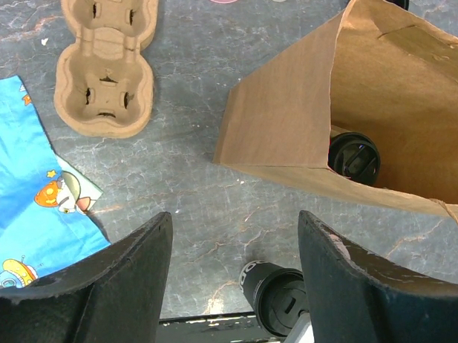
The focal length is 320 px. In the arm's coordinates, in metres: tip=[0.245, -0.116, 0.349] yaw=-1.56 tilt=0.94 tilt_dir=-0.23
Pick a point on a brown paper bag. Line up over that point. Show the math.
Brown paper bag: at (391, 81)
Going straight down, the gripper lands at: (163, 197)
Gap right in the image ≈ 0.216 m
Gap up in the image ≈ 0.127 m
Image right, in the arm's axes = (cos(yaw), sin(yaw)) = (cos(-1.56), sin(-1.56)) = (0.011, -1.000)
Image up, in the arm's axes = (-sin(yaw), cos(yaw)) = (1.000, 0.011)
Move = gap right × image right + gap up × image up = 0.216 × (0.011, -1.000) + 0.127 × (1.000, 0.011) = (0.129, -0.215) m
Goal = tip + move = (0.245, -0.116) + (0.129, -0.215) = (0.374, -0.331) m
Length of the move = √(0.129² + (-0.215)²) = 0.251 m
Lined up before moving (within 0.02 m)? 0.251 ≥ 0.02, so no
